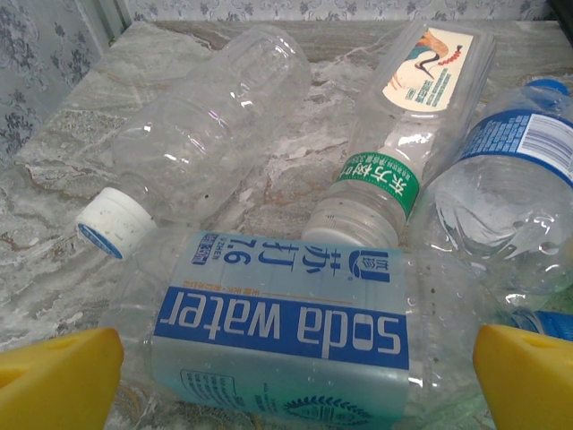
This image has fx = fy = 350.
Relative to the gripper, the blue-labelled bottle at pixel column 496, row 210 is on the right.
Looking down the gripper's axis, the fingertips are behind the blue cap at pixel column 551, row 84 by 15.2 centimetres.
To be in line with the blue cap at pixel column 551, row 84, the fingertips should slide 15.2 centimetres right.
Going by the hand-eye camera, the hand must shift toward the blue cap at pixel column 551, row 84 up.
